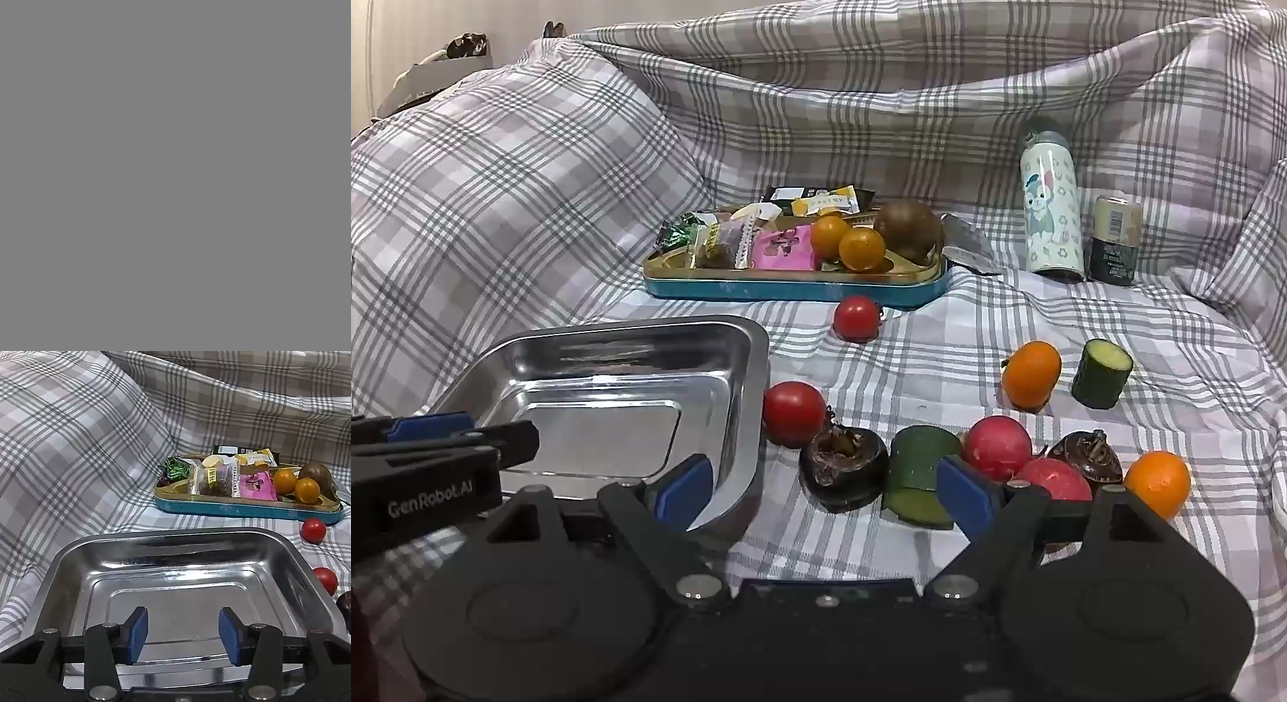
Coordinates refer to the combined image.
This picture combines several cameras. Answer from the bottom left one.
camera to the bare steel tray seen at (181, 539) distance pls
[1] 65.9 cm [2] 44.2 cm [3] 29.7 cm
3
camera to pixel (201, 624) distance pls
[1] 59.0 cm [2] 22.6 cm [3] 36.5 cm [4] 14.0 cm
2
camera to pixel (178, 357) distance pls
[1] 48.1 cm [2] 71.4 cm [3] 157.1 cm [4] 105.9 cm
1
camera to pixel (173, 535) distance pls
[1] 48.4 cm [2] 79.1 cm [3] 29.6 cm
3
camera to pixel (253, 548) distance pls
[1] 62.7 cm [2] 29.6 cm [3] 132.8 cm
2
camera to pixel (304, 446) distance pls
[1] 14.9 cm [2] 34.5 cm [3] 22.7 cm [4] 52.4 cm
4
